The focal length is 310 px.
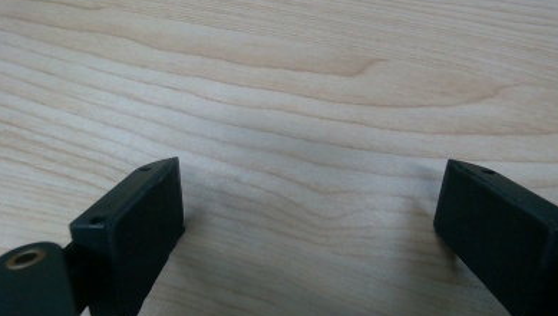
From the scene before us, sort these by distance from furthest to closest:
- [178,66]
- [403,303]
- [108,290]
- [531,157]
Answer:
[178,66]
[531,157]
[403,303]
[108,290]

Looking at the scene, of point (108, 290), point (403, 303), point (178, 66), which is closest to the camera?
point (108, 290)

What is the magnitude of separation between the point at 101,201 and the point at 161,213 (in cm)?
1.5

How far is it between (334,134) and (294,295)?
2.27 inches

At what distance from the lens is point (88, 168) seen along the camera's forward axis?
4.33 inches

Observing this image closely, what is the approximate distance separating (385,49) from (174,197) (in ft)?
0.357

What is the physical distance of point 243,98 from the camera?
125mm

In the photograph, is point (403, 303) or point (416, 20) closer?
point (403, 303)

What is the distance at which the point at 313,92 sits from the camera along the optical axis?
4.95 inches

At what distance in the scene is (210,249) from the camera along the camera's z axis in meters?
0.097

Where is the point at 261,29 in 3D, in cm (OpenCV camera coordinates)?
(-0.8, -5.9, 14.4)

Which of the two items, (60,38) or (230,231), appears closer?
(230,231)

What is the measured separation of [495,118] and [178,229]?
0.402 feet

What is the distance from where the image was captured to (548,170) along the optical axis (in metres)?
0.109

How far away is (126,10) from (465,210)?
164 mm

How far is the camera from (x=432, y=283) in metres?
0.091

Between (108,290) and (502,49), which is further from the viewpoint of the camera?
(502,49)

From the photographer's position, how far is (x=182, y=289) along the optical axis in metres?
0.091

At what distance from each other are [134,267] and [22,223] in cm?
6.5

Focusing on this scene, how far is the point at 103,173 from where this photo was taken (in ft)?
0.358

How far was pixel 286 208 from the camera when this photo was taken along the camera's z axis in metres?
0.103

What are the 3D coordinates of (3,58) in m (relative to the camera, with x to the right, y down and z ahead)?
(-0.121, -0.044, 0.136)

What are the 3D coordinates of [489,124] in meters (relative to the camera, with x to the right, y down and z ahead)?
(0.080, -0.013, 0.118)
